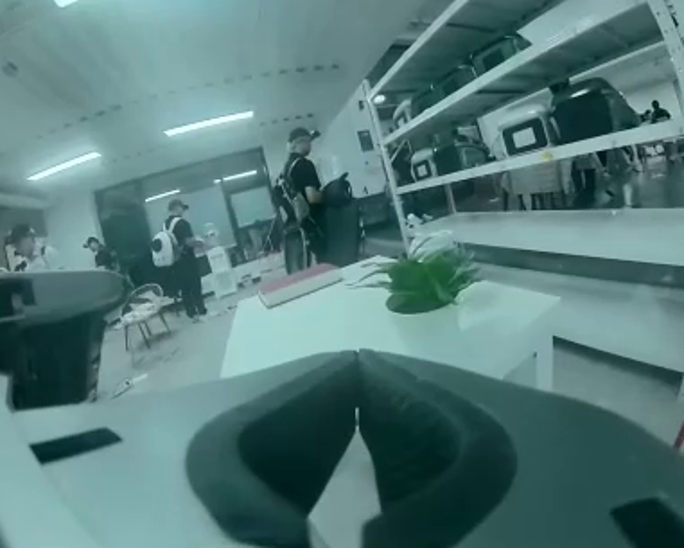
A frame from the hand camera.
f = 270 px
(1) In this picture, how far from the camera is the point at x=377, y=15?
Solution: About 199.0 cm.
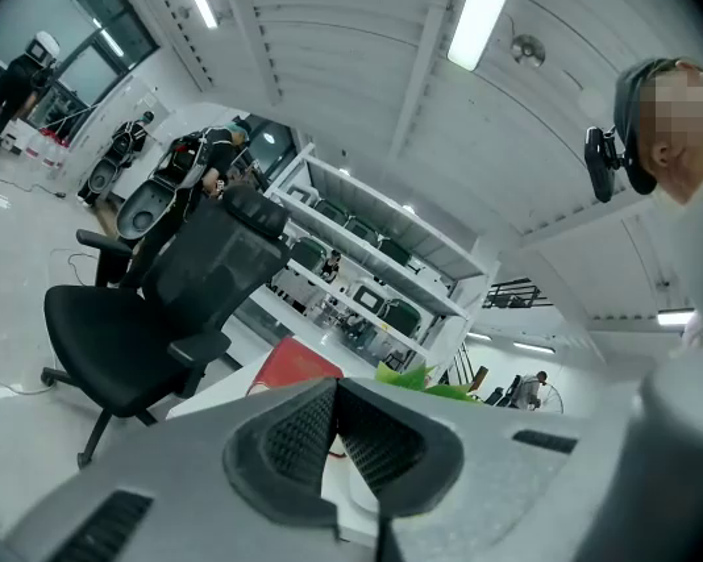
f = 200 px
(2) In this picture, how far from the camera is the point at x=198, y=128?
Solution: About 263.9 cm.
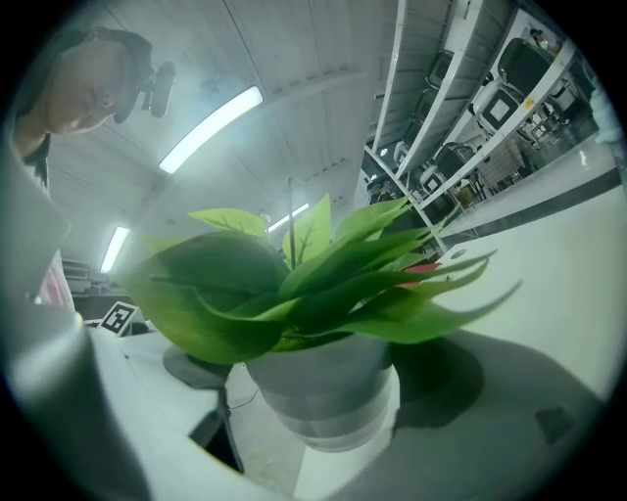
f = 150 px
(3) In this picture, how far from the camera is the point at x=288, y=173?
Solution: About 259.2 cm.
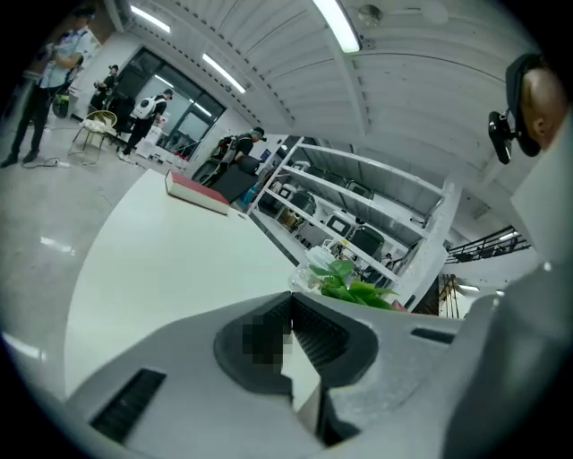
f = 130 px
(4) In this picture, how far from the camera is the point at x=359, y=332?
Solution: About 6.0 cm.
